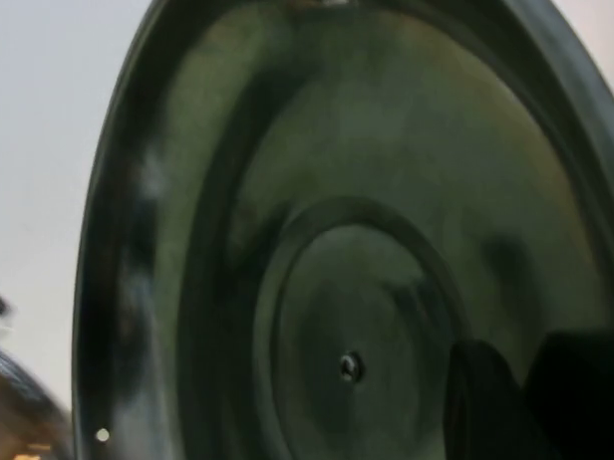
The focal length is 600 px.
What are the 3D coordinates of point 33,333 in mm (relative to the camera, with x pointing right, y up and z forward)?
(-305, -115, 671)

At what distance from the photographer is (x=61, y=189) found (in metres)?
0.612

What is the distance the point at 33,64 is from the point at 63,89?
3.6 cm

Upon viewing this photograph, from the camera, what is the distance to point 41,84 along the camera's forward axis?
0.523 m

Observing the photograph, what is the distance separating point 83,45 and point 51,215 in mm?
201

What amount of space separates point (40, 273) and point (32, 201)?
0.104m

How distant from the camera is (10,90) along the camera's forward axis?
513mm

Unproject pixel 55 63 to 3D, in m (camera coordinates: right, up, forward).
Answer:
(-0.215, 0.143, 0.515)

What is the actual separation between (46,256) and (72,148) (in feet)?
0.480

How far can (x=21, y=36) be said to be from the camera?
0.485m

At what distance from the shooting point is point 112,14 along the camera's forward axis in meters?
0.502

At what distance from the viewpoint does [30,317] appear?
676mm

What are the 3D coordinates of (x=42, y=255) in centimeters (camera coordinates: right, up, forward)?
(-29.0, -2.8, 66.0)

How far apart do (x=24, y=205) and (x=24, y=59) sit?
0.164m

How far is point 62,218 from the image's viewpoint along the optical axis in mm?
640

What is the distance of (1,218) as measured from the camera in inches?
23.59

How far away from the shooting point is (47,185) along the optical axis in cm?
60.0
